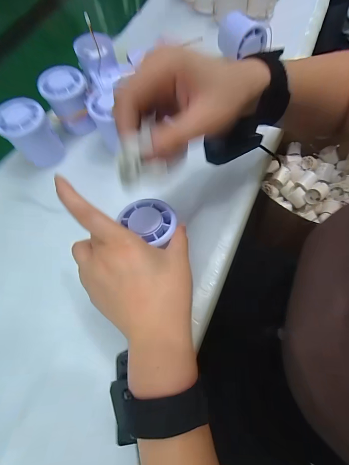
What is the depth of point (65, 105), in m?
0.283
